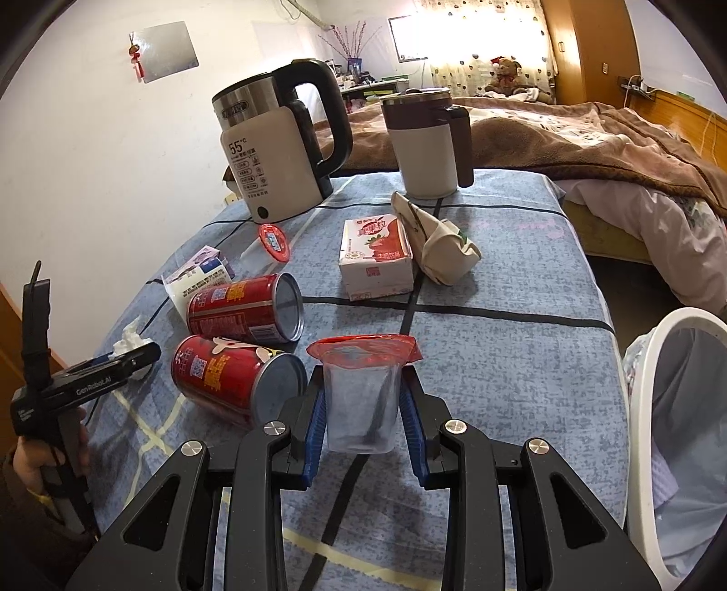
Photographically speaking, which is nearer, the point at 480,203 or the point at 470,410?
the point at 470,410

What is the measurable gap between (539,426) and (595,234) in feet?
2.253

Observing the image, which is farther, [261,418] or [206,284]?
[206,284]

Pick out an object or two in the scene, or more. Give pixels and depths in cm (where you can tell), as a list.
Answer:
- kettle (277, 150): 32.2 cm
- white trash bin (659, 437)
- clear plastic cup (361, 412)
- strawberry milk carton (375, 259): 19.6 cm
- lidded white mug (430, 146): 27.5 cm
- crumpled paper bag (436, 241): 18.3 cm

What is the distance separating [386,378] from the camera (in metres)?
0.105

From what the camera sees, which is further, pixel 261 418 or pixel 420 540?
pixel 261 418

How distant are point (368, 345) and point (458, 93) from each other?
2838 mm

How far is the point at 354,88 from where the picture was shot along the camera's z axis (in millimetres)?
1968

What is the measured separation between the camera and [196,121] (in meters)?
1.089

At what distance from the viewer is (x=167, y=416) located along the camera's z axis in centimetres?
17.5

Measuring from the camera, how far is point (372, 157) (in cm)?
66.6

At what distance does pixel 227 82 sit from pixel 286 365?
1.918m

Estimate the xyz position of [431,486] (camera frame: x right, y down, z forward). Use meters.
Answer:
(0.020, 0.051, 0.066)

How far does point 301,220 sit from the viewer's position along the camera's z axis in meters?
0.349

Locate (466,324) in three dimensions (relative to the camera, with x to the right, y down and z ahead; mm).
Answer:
(70, 12, 178)

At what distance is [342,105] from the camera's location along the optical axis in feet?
0.962

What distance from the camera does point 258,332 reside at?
18.3 centimetres

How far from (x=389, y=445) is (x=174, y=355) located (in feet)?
0.495
